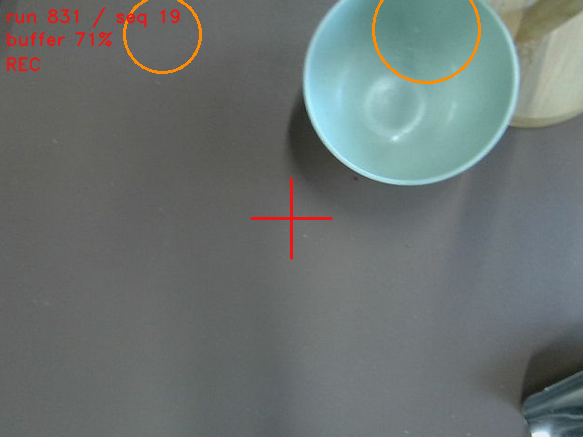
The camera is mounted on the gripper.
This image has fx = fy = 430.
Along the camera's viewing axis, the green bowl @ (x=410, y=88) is 315 mm out.
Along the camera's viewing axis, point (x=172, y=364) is 335 mm out.
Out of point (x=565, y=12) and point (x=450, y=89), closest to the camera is point (x=565, y=12).
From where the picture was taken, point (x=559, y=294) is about 328 mm away.
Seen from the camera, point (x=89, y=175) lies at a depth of 331 mm.
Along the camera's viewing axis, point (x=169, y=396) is 335 mm out.
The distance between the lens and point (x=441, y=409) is 332 mm.
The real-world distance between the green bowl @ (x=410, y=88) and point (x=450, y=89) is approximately 28 mm.
